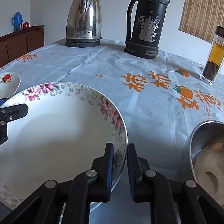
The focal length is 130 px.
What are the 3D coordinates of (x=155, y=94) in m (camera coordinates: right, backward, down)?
(0.091, -0.269, -0.037)

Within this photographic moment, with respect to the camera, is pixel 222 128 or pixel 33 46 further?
pixel 33 46

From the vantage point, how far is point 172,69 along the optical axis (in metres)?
0.414

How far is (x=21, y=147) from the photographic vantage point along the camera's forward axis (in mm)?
138

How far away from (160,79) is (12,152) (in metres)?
0.347

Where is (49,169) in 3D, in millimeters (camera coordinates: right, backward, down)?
(-70, -128, 64)

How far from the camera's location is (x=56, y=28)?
1.785 metres

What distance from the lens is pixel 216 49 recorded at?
312mm

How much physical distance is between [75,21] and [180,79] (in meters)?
0.453

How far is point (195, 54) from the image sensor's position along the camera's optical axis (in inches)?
54.76

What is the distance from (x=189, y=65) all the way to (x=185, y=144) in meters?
0.538

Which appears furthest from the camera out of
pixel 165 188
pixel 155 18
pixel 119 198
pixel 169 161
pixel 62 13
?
pixel 62 13

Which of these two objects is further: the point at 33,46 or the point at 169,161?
the point at 33,46

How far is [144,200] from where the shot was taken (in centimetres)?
6.3

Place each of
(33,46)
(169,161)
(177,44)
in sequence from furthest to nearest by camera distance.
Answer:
(33,46)
(177,44)
(169,161)

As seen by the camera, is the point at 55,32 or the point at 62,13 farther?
the point at 55,32

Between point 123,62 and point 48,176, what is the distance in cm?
36.0

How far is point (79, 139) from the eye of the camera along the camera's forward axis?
0.523 feet

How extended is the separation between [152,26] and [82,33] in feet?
0.912

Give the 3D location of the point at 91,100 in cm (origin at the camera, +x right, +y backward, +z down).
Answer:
(-2.8, -18.0, -1.6)

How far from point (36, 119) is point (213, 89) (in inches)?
19.14

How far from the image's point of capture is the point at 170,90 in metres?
0.289

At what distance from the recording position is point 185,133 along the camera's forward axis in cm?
19.4
